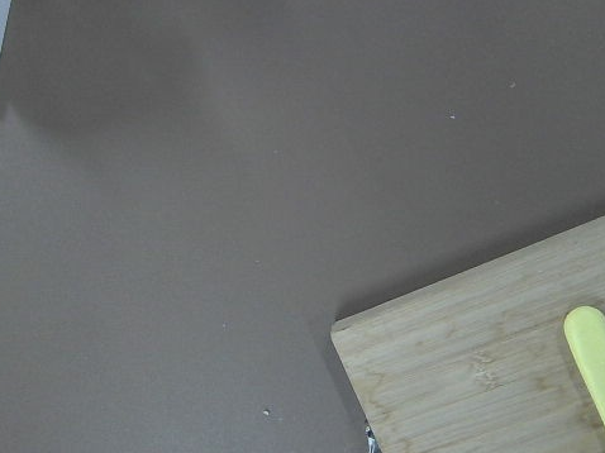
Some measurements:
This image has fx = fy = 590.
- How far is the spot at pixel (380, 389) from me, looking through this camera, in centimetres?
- 34.0 cm
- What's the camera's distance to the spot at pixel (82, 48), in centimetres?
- 35.2 cm
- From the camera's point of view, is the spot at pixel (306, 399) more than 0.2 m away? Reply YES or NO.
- YES
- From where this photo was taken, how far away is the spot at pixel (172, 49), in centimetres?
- 34.4 cm
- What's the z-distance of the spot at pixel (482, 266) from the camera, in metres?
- 0.327 m
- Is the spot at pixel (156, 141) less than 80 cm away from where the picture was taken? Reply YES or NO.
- YES
